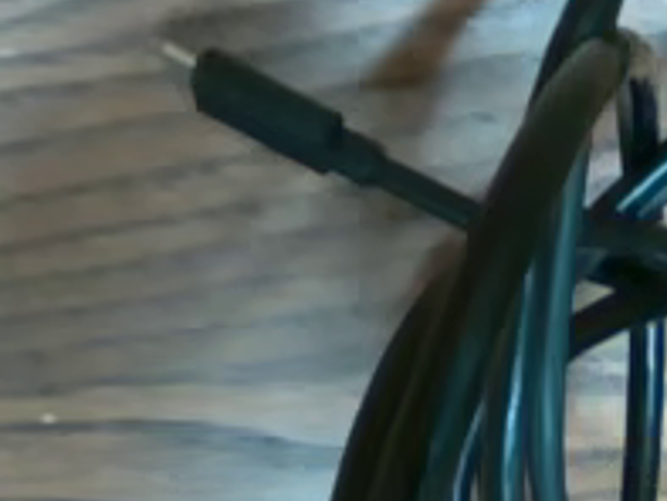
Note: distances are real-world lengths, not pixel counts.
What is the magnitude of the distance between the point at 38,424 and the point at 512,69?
0.311ft

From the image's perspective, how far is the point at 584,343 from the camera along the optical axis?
0.552ft

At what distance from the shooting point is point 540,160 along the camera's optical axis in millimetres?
97

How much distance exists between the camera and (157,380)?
7.04 inches

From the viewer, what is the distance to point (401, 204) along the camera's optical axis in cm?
17.4

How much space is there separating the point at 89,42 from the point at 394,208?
0.053m

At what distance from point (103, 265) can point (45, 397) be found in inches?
0.96

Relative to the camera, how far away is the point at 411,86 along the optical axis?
0.557 feet

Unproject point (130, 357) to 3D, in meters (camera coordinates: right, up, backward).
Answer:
(-0.033, -0.017, -0.178)

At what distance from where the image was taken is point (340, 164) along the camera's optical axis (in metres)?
0.170

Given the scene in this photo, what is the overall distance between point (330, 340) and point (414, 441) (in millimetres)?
94

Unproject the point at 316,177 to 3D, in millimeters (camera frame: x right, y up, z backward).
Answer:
(-3, 11, -172)

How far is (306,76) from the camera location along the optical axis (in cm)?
16.9

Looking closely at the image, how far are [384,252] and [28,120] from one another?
5.8 cm

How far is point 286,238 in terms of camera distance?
17.4 centimetres

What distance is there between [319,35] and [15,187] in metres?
0.052

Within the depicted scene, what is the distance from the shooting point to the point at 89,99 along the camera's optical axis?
0.169m

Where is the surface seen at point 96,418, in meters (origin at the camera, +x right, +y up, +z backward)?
(-0.039, -0.027, -0.180)
